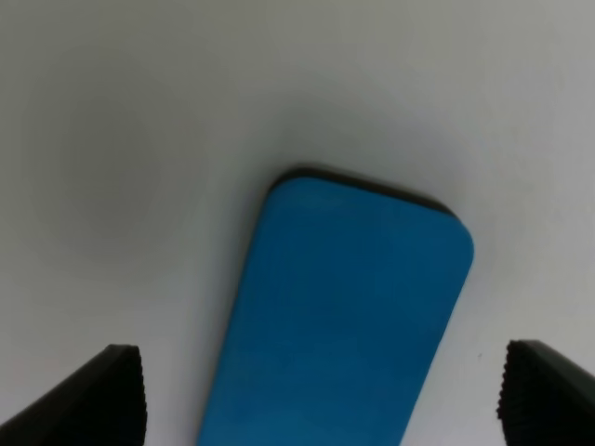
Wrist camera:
Between point (127, 80) and point (191, 358), the one lying at greater depth is point (191, 358).
A string stretched from point (497, 87) to point (361, 85) would measure 0.032 m.
A straight line from point (191, 358) to point (503, 414) would be 0.083 m long.
distance from point (438, 250) to point (127, 80) is roughly 0.083 m
In camera coordinates, point (503, 414) has a depth of 0.120 m.
The distance from the camera to point (497, 87) is 0.132 m.
